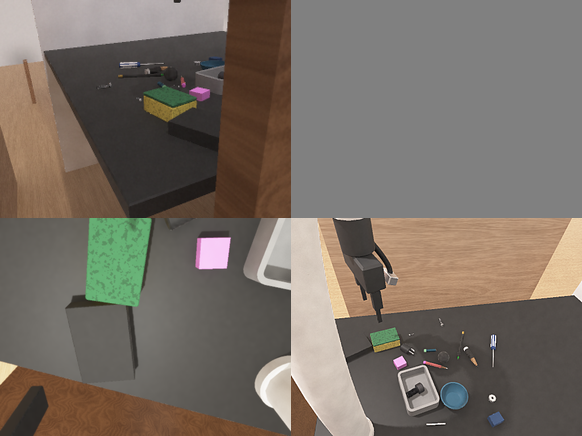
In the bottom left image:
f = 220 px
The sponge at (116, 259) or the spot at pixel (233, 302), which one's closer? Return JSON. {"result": "sponge at (116, 259)"}
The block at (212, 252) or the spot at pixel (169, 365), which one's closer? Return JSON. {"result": "block at (212, 252)"}
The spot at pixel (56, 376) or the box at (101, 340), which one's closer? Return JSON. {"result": "box at (101, 340)"}
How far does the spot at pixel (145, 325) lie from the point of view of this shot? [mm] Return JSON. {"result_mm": 302}
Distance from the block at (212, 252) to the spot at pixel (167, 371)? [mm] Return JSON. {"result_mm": 181}
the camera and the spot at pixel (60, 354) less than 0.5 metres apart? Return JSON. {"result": true}
